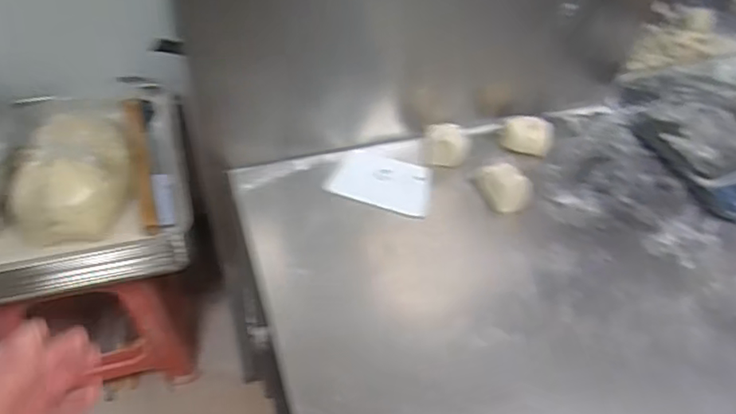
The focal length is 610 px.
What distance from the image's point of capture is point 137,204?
100.2 cm

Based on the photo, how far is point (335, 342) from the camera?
656mm

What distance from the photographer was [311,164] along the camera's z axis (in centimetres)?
82.8

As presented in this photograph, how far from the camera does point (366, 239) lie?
2.507 ft

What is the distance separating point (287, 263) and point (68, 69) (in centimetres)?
68.5

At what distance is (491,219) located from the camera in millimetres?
790

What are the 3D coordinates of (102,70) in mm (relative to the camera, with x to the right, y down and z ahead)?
(-500, -256, 1127)

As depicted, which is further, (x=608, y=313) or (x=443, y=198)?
(x=443, y=198)

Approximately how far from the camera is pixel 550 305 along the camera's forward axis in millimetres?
716

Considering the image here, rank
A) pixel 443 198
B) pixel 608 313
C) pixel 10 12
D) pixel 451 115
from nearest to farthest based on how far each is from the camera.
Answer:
1. pixel 608 313
2. pixel 443 198
3. pixel 451 115
4. pixel 10 12

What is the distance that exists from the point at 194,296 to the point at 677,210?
1.02 meters

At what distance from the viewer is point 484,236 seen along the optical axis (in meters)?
0.77

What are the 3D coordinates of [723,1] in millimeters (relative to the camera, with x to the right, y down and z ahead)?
(609, -352, 1095)

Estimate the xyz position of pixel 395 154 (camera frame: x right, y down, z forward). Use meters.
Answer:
(0.038, -0.075, 0.871)

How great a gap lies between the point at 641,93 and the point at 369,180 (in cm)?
50.3

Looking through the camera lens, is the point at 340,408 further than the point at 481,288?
No

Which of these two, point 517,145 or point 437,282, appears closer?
point 437,282

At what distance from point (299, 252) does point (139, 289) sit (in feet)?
1.76

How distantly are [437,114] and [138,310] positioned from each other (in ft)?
2.30

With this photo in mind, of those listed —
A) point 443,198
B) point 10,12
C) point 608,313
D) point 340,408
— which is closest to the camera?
point 340,408

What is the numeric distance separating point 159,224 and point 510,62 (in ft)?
1.99

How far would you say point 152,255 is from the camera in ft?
3.32

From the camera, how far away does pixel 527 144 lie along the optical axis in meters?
0.85
